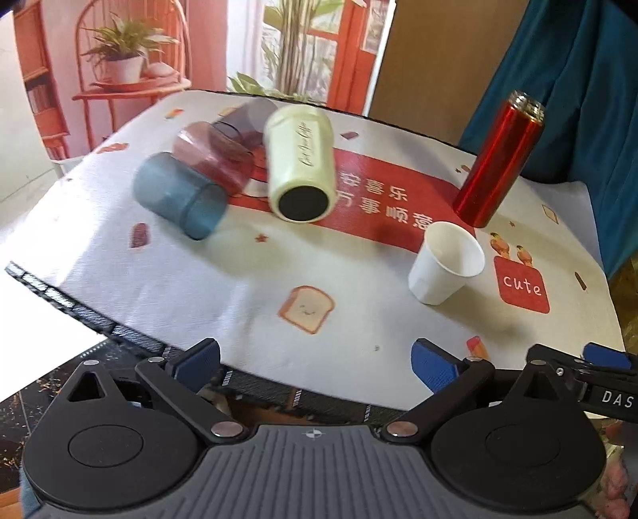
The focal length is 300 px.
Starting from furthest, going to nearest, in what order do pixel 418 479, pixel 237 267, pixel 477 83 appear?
pixel 477 83 → pixel 237 267 → pixel 418 479

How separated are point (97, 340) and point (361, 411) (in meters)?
0.25

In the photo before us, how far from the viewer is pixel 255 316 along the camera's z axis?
25.8 cm

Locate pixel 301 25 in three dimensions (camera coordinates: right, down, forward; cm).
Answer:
(-3.4, -58.1, 53.2)

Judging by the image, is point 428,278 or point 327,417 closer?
point 327,417

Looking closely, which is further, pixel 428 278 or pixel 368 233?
pixel 368 233

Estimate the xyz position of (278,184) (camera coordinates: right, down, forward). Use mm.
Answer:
(-37, -85, 283)

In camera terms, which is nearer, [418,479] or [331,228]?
[418,479]

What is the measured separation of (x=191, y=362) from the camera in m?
0.10

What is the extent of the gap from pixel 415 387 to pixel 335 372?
0.241 feet

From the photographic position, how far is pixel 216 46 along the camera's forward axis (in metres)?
0.57

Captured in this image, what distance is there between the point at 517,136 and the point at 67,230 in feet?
1.84

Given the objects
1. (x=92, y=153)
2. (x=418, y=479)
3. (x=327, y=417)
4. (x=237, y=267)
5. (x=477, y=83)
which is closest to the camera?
(x=418, y=479)

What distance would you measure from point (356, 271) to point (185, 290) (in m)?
0.17

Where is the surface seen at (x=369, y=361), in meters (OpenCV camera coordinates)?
(0.047, 0.079, 0.249)

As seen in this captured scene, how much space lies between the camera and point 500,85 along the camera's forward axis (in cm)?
38.4

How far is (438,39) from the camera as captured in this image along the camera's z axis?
44.8 centimetres

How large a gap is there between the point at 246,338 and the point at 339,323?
83 millimetres

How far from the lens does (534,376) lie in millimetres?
75

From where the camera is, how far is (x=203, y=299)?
0.856 ft

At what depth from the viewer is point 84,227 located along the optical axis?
0.28 metres

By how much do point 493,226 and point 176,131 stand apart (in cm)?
53.2

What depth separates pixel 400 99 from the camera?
0.63 metres
